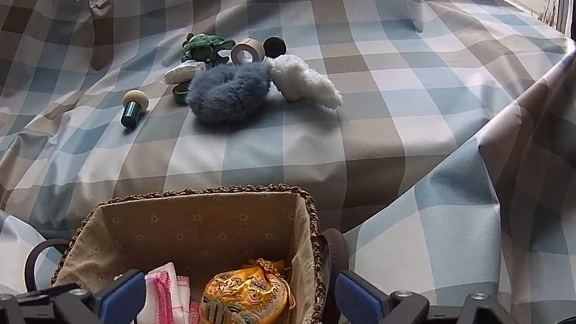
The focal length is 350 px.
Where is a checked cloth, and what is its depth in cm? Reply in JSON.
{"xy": [457, 165], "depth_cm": 23.1}
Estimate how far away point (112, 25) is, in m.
0.67
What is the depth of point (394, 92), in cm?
39.9
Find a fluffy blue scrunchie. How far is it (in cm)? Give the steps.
Location: (224, 93)
Opposite edges: (186, 98), (269, 88)
Size in the image = sqrt((269 - 186)^2 + (98 - 88)^2) = 84 px
True size: about 9.9 cm
Distance = focal length * true size / size in the image = 350 * 9.9 / 84 = 41.2 cm
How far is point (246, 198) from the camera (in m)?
0.32
